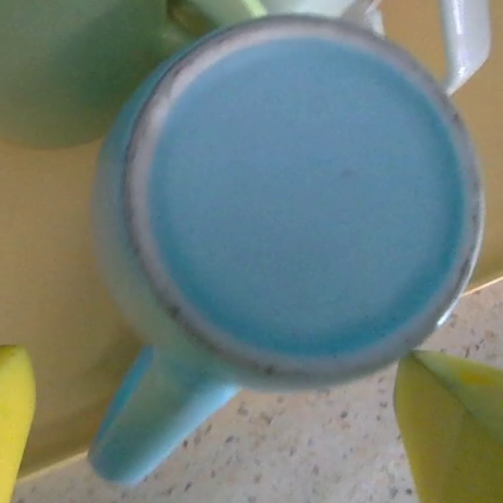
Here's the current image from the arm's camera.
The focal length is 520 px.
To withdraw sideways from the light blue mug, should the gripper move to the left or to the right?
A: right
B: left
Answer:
B: left
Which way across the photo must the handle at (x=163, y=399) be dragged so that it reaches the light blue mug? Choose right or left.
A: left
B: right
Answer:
B: right
